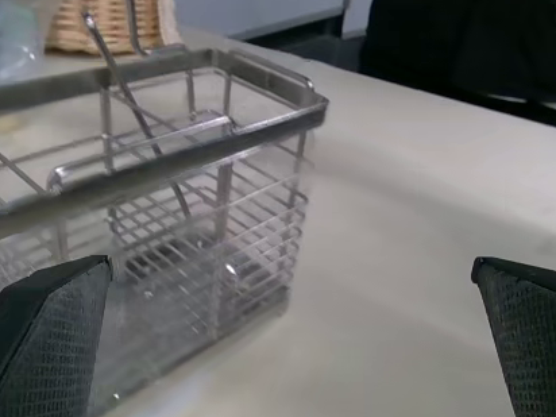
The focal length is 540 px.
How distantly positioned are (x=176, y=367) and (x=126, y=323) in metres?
0.053

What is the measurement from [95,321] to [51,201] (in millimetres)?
74

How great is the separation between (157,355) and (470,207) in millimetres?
313

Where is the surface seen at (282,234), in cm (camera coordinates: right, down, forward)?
(0.2, 1.3, 27.5)

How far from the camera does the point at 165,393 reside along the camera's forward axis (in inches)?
10.26

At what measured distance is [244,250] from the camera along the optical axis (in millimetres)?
262

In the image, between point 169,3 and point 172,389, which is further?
point 169,3

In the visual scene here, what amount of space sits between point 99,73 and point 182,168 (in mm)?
82

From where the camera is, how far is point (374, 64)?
90.6cm

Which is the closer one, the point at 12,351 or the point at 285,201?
the point at 12,351

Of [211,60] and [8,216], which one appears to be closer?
[8,216]

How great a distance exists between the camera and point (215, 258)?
9.75 inches

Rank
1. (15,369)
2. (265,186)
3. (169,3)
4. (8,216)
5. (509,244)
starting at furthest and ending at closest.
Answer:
1. (169,3)
2. (509,244)
3. (265,186)
4. (8,216)
5. (15,369)

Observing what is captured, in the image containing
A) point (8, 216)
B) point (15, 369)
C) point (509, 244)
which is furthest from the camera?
point (509, 244)

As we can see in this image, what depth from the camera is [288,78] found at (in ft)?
0.831

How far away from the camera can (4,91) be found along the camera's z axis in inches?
8.33

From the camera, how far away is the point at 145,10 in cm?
65.6

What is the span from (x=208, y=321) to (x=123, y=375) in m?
0.051

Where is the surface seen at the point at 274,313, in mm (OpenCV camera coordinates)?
(-2, 63, 317)

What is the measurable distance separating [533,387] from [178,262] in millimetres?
168

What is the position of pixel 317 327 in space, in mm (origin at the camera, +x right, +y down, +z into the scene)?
(23, 70, 315)

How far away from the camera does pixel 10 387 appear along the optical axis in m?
0.059

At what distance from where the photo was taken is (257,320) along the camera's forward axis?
305mm
